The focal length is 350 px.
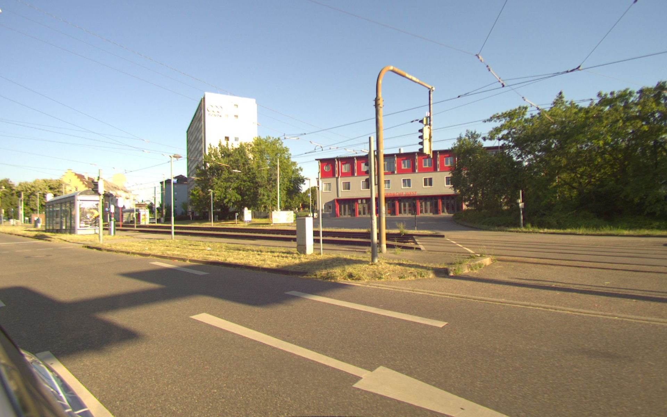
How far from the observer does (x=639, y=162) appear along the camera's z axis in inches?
1103

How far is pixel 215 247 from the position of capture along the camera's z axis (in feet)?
48.9

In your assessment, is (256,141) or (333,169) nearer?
(333,169)

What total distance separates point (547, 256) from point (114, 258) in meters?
14.1

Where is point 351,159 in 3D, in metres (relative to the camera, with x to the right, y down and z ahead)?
(4.62, -9.54, 70.76)

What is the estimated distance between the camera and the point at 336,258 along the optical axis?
10113mm

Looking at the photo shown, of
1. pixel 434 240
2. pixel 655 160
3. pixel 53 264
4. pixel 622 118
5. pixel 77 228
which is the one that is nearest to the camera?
pixel 53 264

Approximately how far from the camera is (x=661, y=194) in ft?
83.9

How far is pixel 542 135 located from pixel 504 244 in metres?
24.6

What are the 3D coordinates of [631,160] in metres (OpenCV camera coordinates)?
(24.90, -3.75, 28.48)

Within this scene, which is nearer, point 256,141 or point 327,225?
point 327,225

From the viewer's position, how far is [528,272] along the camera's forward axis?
27.5 ft

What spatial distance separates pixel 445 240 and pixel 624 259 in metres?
8.59

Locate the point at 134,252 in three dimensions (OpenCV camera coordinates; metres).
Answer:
(-7.00, 1.57, 12.52)

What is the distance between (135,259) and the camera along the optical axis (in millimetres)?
11036

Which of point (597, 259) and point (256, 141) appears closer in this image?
point (597, 259)

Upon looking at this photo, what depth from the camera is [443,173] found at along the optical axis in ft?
214

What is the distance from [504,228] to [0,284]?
33.4 metres

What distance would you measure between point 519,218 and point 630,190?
852cm

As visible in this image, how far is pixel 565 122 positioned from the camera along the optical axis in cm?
3560

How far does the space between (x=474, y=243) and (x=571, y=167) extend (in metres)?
25.4

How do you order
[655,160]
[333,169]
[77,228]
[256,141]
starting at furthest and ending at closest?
[256,141], [333,169], [655,160], [77,228]

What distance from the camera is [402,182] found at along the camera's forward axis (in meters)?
67.6
